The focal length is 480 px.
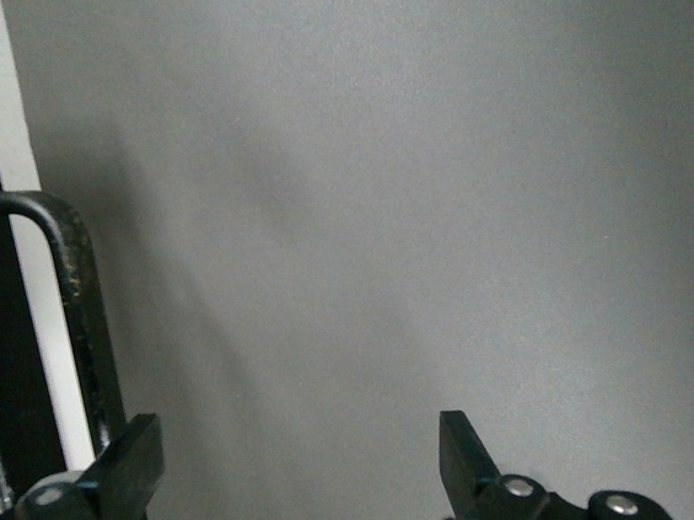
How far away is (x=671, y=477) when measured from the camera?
316 millimetres

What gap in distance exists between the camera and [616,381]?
1.002 feet

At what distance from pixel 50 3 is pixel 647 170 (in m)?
0.36

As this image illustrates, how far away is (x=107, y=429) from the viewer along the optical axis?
0.502 feet

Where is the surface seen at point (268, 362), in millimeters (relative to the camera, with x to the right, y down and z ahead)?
(-51, 67, 309)

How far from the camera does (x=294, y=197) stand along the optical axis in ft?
0.95

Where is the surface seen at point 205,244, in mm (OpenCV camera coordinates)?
(-89, -10, 296)

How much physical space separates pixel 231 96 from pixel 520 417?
0.27 meters

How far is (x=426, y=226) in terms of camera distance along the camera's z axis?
11.48 inches

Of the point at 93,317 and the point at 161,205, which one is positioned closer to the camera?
the point at 93,317

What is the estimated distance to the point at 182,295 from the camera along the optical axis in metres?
0.30

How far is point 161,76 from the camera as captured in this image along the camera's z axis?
0.918ft

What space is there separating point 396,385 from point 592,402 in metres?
0.13

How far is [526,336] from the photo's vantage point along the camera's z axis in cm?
30.2

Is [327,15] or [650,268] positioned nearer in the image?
[327,15]

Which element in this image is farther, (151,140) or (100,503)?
(151,140)

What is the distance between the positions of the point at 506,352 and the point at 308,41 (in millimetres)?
224

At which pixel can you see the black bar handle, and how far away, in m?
(69, 295), 0.144 m
